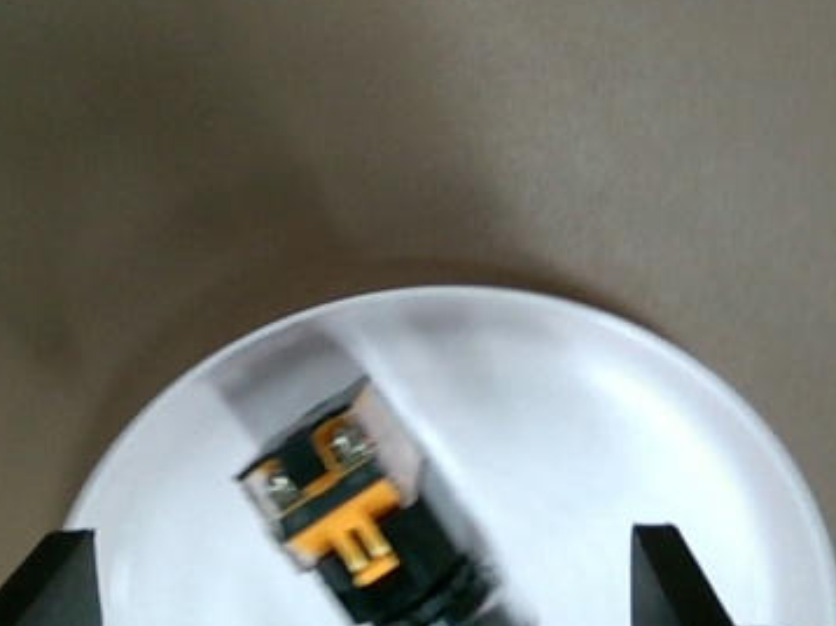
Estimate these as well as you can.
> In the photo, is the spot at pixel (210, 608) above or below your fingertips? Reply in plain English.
In the photo, the spot at pixel (210, 608) is below the fingertips.
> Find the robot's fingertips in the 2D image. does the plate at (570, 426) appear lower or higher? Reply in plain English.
The plate at (570, 426) is higher in the 2D image.
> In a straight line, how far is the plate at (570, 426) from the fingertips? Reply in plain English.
Distance from the fingertips to the plate: 0.070 m.
